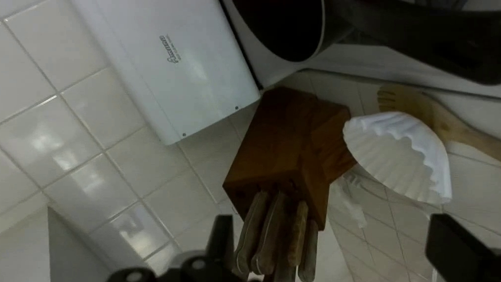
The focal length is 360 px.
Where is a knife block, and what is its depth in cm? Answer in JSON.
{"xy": [293, 157], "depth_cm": 49.0}
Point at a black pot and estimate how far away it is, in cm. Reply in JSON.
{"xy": [293, 22], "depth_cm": 40.6}
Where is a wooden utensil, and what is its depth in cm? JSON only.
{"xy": [403, 99], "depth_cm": 42.4}
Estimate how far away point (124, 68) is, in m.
0.50
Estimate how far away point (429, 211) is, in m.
0.53
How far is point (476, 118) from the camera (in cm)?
35.9
